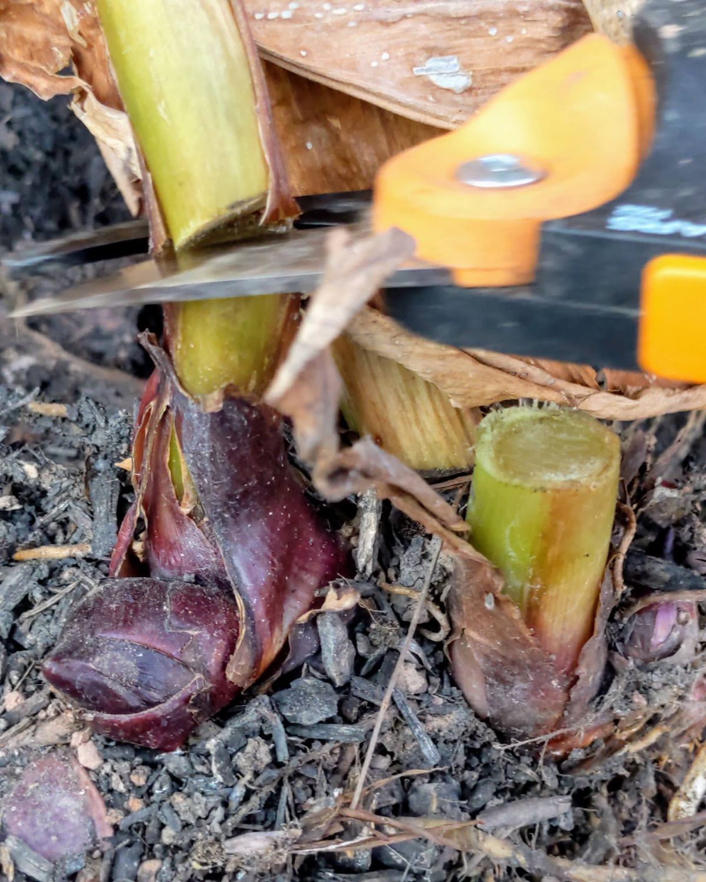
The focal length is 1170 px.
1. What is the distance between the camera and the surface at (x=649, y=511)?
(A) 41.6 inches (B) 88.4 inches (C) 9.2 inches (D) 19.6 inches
C
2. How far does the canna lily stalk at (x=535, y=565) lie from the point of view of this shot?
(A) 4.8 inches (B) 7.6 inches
B
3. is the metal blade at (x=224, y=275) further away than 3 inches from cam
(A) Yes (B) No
A
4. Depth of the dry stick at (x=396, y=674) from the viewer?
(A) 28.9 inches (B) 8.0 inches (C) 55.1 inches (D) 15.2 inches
B
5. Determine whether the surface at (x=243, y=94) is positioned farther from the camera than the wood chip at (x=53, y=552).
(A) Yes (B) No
B
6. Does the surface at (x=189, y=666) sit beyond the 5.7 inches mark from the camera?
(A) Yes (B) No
A
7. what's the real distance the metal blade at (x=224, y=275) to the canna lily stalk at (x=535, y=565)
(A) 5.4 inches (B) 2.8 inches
B
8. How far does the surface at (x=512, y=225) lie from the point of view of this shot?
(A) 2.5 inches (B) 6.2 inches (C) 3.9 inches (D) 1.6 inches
B
